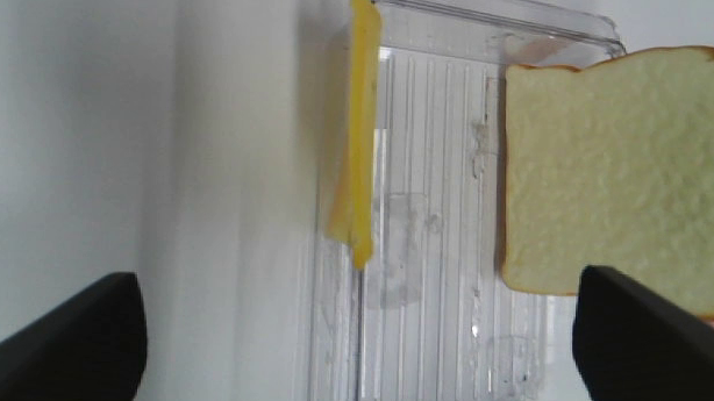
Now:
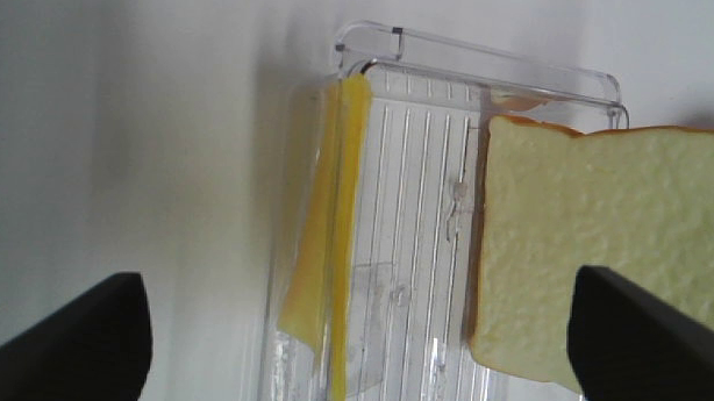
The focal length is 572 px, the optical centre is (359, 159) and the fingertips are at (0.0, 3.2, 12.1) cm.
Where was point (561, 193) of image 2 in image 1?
[568, 122]
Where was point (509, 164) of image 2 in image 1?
[524, 105]
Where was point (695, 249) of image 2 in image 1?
[683, 149]
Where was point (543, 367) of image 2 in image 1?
[563, 281]
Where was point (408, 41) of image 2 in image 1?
out of view
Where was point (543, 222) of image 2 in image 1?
[555, 150]
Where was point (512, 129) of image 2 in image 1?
[524, 74]
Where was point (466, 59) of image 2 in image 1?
[470, 1]
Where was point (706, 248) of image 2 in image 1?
[692, 147]
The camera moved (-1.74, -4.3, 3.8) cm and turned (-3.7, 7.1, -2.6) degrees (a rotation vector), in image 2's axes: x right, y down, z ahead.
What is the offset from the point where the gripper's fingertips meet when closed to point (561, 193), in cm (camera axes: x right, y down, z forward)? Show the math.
Match in image 1: (568, 122)
Lens distortion: small
With the camera's turn undone = (568, 122) rotated by (3.7, -7.1, 2.6) degrees = (494, 94)
Disparity in y = 94 − 193 = -99 px
Pixels from centre = 94 − 159 = -65 px
Depth = (focal length × move down − pixels from centre × move ahead) / disparity = (572 × (-4.3) − (-65) × 3.8) / (-99) = (-2459.6 − (-247)) / (-99) = -2212.6 / (-99) = 22.3 cm
Right of the camera = (x − centre x) × depth / focal length = (561 − 359) × 22.3 / 572 = 7.9 cm
Down from the camera = (y − centre y) × depth / focal length = (193 − 159) × 22.3 / 572 = 1.3 cm
From the fingertips = (right, down, depth) − fingertips = (7.9, 1.3, 22.3) − (0.0, 3.2, 12.1) = (7.9, -1.9, 10.2) cm
Between the fingers? no
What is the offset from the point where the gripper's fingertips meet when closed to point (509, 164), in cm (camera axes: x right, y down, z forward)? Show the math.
Match in image 1: (524, 105)
Lens distortion: small
With the camera's turn undone = (524, 105) rotated by (3.7, -7.1, 2.6) degrees = (453, 75)
Disparity in y = 75 − 164 = -89 px
Pixels from centre = 75 − 159 = -84 px
Depth = (focal length × move down − pixels from centre × move ahead) / disparity = (572 × (-4.3) − (-84) × 3.8) / (-89) = (-2459.6 − (-319.2)) / (-89) = -2140.4 / (-89) = 24.0 cm
Right of the camera = (x − centre x) × depth / focal length = (509 − 359) × 24.0 / 572 = 6.3 cm
Down from the camera = (y − centre y) × depth / focal length = (164 − 159) × 24.0 / 572 = 0.2 cm
From the fingertips = (right, down, depth) − fingertips = (6.3, 0.2, 24.0) − (0.0, 3.2, 12.1) = (6.3, -3.0, 11.9) cm
Between the fingers? no
